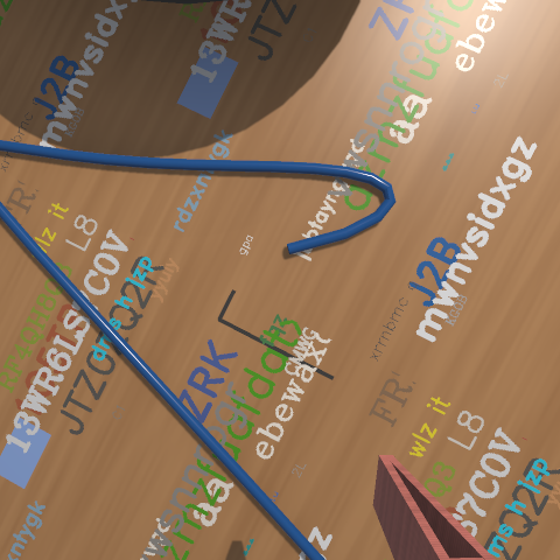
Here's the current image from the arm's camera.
Operator: Are my finger tips less than 0.1 m off from the surface at (274, 443)? Return a boolean.
Robot: true
Operator: Give the distance from the end effector fingertips to the surface at (162, 133). Give it in m.
Robot: From the fingertips, the distance to the surface at (162, 133) comes to 0.125 m.
